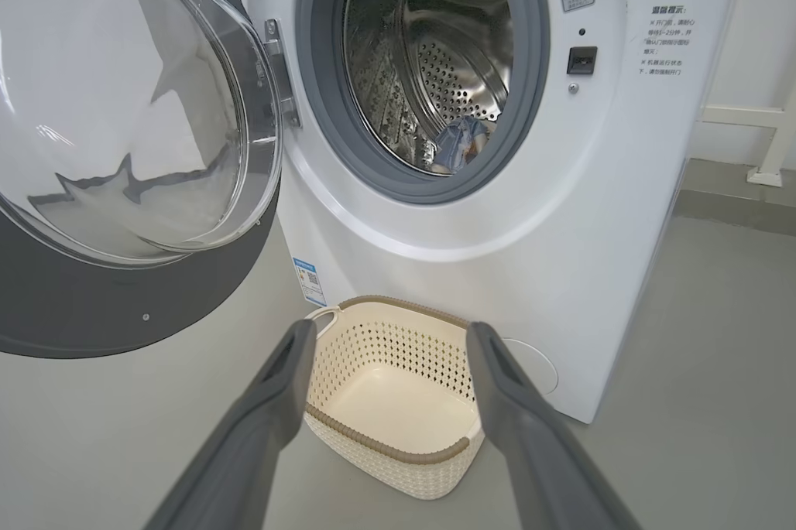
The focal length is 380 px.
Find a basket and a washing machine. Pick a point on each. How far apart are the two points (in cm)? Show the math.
Basket: pixel (392, 414), depth ≈ 54.8 cm
Washing machine: pixel (451, 125), depth ≈ 56.3 cm
Gap in the image plane ≈ 43.0 cm
Depth gap = 56.3 − 54.8 = 1.5 cm
Straight-line distance = √(gap in the image plane² + depth gap²) = √(43.0² + 1.5²) = 43.0 cm
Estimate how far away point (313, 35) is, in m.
0.45
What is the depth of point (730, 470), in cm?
42.2
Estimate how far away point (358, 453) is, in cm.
41.1
